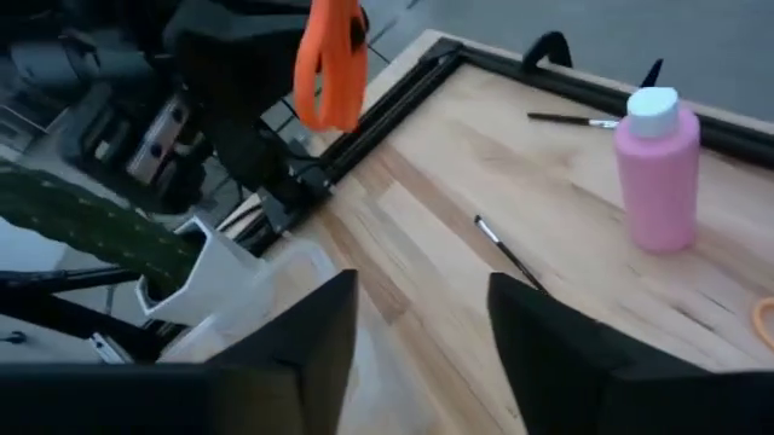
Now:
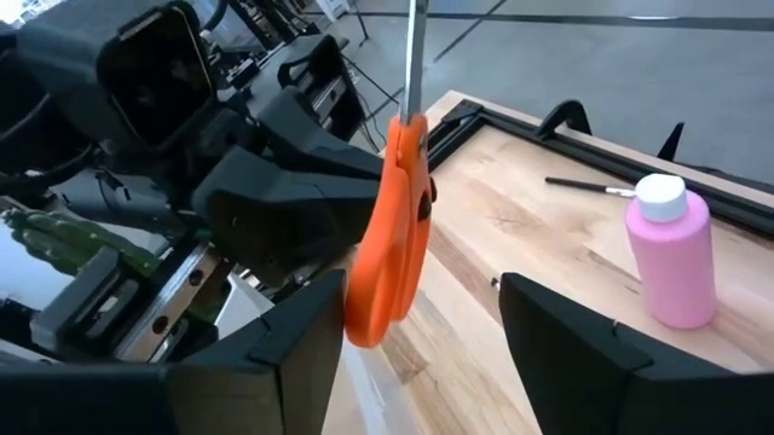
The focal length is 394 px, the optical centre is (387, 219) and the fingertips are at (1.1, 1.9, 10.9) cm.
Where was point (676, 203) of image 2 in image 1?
[668, 115]
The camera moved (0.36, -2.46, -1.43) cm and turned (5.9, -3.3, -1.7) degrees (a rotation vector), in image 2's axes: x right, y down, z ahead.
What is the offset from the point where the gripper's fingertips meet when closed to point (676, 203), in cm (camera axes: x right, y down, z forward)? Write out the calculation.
In image 1: (668, 115)
Lens distortion: small
Corrected for the turn = (668, 115) rotated by (-5.9, 3.3, 1.7) degrees = (700, 163)
Shift in y = 163 - 203 = -40 px
Pixels from centre = 163 - 219 = -56 px
Depth = (focal length * move down - pixels from centre * move ahead) / shift = (394 * (-2.46) - (-56) * (-1.43)) / (-40) = (-969.24 - 80.08) / (-40) = -1049.32 / (-40) = 26.2 cm
Right of the camera ≈ 19.5 cm
Down from the camera ≈ -1.0 cm
From the fingertips = (right, down, depth) - fingertips = (19.5, -1.0, 26.2) - (1.1, 1.9, 10.9) = (18.4, -2.9, 15.3) cm
If I closed now, would that point be between the fingertips? no
